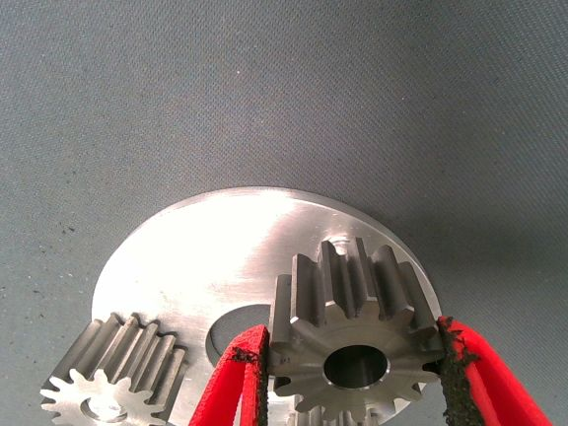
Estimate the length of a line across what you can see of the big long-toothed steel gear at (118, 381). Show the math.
True size ≈ 4.0 cm
Edge pixels: (70, 349), (167, 414)
Apparent size = √((167 − 70)² + (414 − 349)²) = 117 px
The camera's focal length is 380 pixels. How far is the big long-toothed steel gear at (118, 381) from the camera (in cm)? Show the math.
Depth = focal length × true size / apparent size = 380 × 4.0 / 117 = 13.0 cm
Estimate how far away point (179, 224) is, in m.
0.124
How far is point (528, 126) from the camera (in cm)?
11.5
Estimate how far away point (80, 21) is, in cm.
9.9
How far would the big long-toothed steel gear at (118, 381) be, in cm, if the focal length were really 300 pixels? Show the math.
Depth = focal length × true size / apparent size = 300 × 4.0 / 117 = 10.3 cm
